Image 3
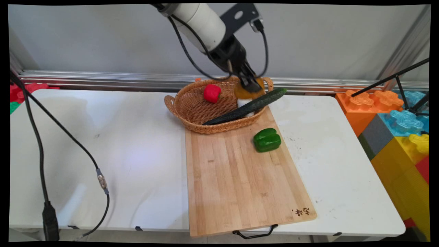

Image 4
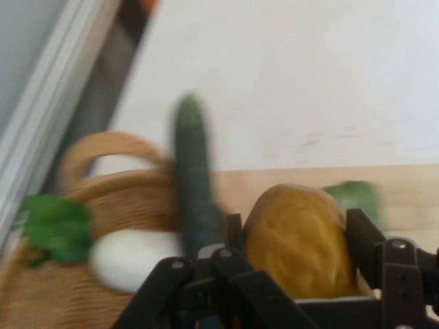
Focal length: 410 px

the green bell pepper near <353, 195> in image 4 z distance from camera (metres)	0.39
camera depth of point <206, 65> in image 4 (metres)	0.61
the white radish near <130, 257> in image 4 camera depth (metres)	0.39
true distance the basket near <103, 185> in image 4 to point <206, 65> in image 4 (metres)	0.26
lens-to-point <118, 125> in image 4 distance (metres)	0.59
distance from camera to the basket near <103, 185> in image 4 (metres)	0.44
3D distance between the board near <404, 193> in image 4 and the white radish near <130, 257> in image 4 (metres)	0.30
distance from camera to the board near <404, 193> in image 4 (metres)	0.46
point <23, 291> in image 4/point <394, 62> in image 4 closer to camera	point <23, 291> in image 4
